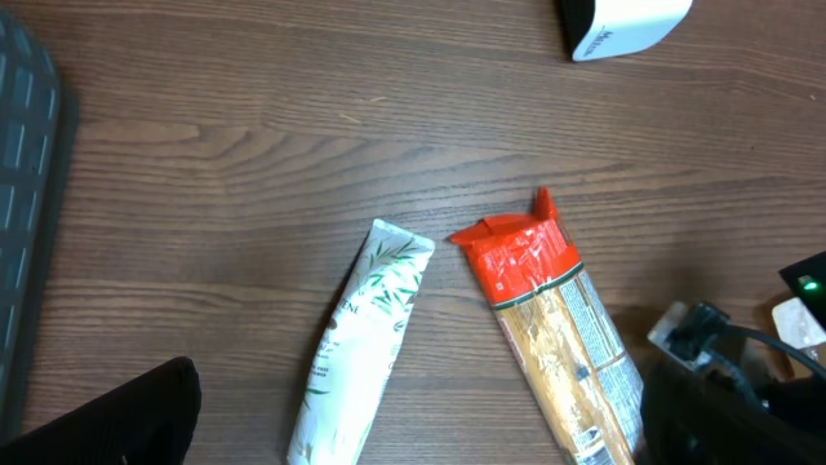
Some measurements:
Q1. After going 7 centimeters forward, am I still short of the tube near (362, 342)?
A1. Yes.

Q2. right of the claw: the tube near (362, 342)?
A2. No.

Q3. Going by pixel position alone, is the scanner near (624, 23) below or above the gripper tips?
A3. Above.

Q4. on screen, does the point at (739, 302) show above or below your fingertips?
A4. Above.

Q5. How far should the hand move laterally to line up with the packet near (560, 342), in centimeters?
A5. 11.6 centimeters right.

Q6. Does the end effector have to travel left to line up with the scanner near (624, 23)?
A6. No.

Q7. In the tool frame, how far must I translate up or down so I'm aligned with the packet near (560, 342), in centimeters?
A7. 15.2 centimeters down.

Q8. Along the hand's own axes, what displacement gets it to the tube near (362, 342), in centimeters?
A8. 3.7 centimeters left, 12.4 centimeters down, 15.8 centimeters forward.

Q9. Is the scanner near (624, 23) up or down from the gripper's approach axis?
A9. Up.

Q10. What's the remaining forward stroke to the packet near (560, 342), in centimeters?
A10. About 19.1 centimeters.

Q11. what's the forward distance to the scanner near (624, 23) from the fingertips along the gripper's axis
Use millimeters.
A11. About 301 millimeters.

